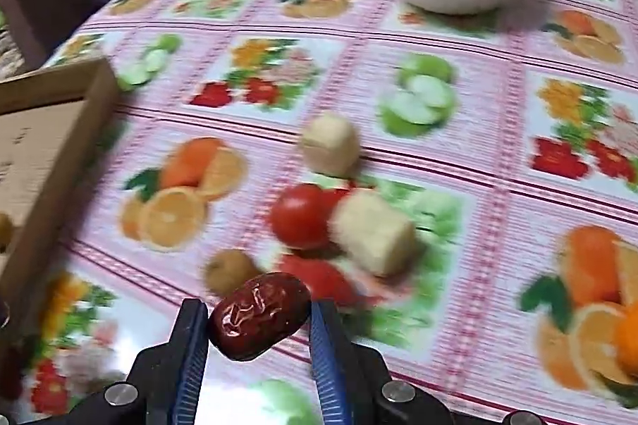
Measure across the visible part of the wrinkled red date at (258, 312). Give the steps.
True size ≈ 1.9 cm
Opposite edges: (241, 287), (278, 342)
Size in pixels = sqrt((278 - 241)^2 + (342 - 287)^2) = 66 px
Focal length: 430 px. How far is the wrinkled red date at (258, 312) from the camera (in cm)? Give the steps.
Distance from the camera = focal length * true size / size in pixels = 430 * 1.9 / 66 = 12.4 cm
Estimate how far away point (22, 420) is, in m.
0.189
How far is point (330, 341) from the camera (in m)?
0.099
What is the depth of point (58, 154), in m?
0.268
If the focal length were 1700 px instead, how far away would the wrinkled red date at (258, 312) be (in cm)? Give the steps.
Distance from the camera = focal length * true size / size in pixels = 1700 * 1.9 / 66 = 48.9 cm
